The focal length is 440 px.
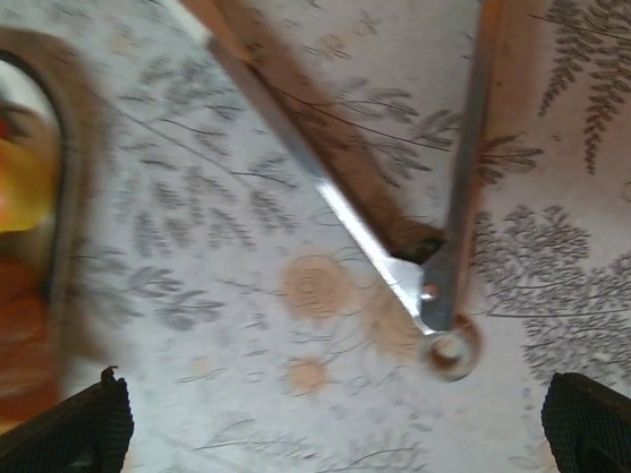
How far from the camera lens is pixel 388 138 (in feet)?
0.57

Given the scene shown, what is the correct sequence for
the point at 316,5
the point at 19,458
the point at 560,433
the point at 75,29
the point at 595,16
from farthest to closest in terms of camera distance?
the point at 75,29 → the point at 316,5 → the point at 595,16 → the point at 560,433 → the point at 19,458

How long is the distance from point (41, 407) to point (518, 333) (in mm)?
196

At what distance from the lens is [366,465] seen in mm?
180

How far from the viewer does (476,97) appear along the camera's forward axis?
14.9 centimetres

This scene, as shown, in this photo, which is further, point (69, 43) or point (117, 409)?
point (69, 43)

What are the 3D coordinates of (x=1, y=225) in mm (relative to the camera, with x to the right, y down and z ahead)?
(-131, -4, 187)

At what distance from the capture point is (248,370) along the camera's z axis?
19.1 cm

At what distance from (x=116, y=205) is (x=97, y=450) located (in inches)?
5.55

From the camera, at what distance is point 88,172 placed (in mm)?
207

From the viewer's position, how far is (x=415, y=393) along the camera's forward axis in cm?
17.5

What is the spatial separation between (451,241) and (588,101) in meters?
0.07

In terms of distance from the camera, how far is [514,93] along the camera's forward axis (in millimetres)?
164

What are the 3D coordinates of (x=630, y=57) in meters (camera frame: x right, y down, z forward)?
(0.112, -0.064, 0.154)

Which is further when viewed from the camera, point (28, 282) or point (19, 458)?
point (28, 282)

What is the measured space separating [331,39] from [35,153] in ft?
0.45

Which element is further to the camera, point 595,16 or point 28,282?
point 28,282

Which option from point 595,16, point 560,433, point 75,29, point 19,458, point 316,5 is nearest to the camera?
point 19,458

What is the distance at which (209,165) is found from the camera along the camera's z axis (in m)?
0.19

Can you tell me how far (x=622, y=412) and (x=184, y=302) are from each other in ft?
0.55

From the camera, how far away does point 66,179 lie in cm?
20.1

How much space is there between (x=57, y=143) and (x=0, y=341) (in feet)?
0.28

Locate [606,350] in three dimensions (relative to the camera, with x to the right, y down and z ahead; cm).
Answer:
(10.9, 4.2, 15.8)
